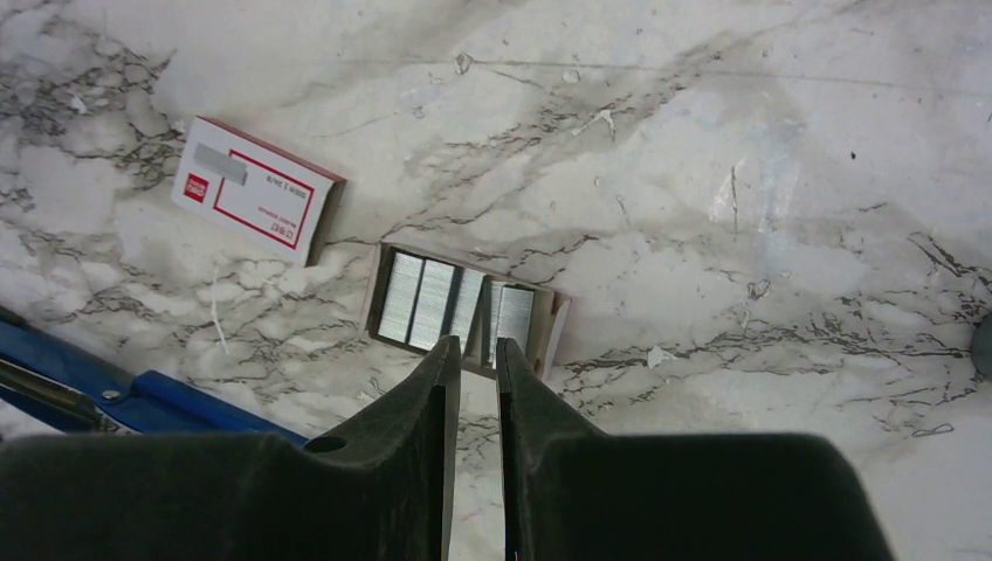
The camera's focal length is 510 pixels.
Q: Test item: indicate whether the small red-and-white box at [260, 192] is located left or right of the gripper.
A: From what I can see, left.
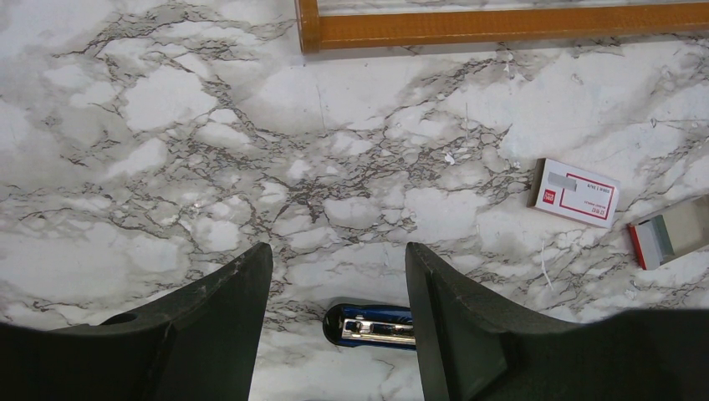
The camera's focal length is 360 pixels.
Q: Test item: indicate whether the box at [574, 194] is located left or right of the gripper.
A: From what I can see, right.
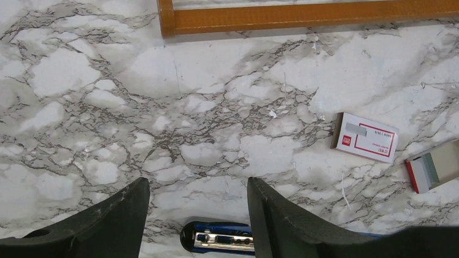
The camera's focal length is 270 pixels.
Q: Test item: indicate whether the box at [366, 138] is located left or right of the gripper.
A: From what I can see, right.
